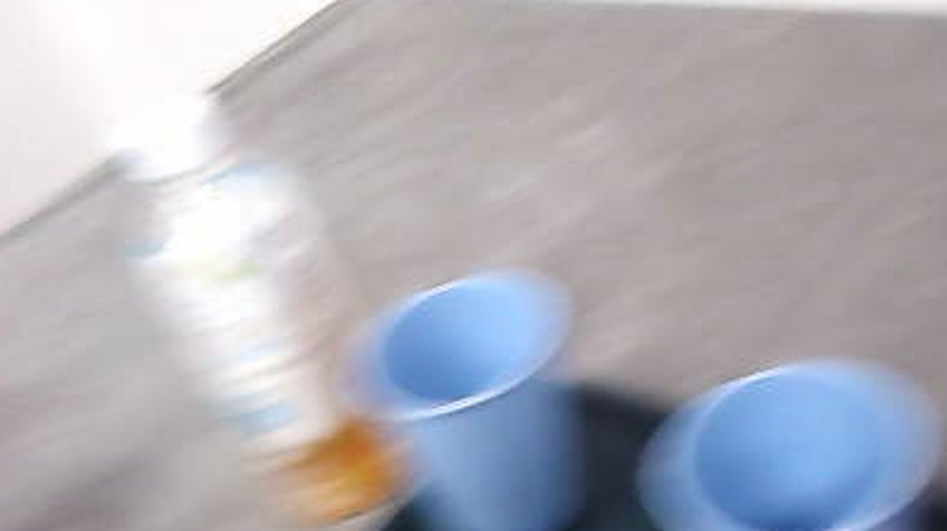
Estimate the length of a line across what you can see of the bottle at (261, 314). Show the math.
Real span ≈ 21.1 cm
Edge pixels: (157, 105), (359, 509)
Span in the image = sqrt((359 - 157)^2 + (509 - 105)^2) = 452 px
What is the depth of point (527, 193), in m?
0.717
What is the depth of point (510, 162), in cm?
75.0
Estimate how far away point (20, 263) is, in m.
0.816
